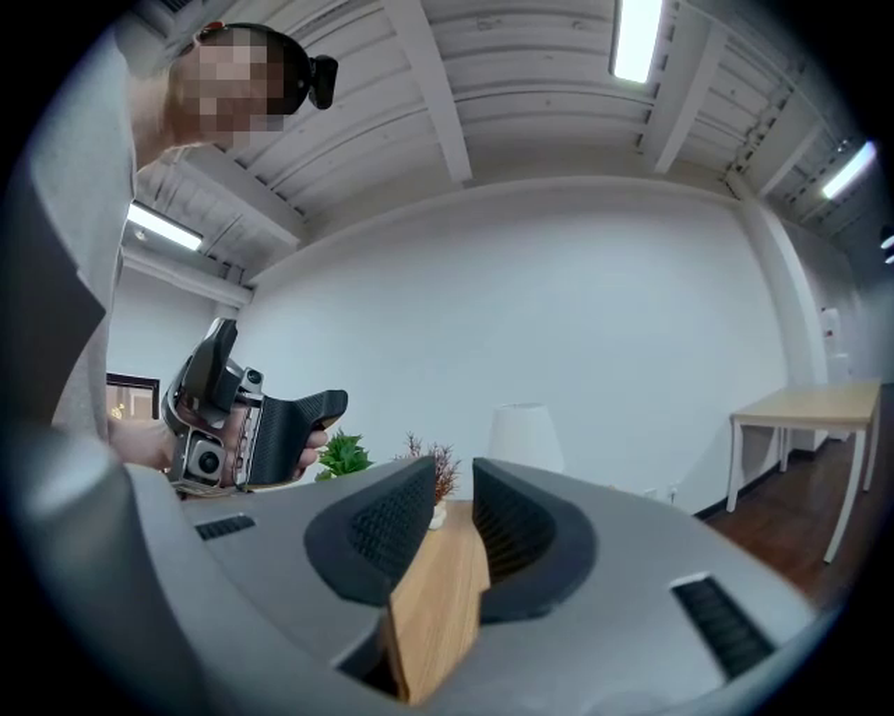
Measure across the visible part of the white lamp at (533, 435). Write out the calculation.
True size: about 16.9 cm
Endpoints: (491, 429), (558, 440)
Size in the image = sqrt((558 - 491)^2 + (440 - 429)^2) = 68 px
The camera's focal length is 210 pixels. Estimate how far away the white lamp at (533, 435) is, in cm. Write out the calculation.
Distance = focal length * true size / size in the image = 210 * 16.9 / 68 = 52.2 cm
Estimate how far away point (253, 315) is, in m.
2.169
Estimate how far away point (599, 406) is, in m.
1.014
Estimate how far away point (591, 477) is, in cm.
96.2
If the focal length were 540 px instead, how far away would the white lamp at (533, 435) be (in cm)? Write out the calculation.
Distance = focal length * true size / size in the image = 540 * 16.9 / 68 = 134.2 cm
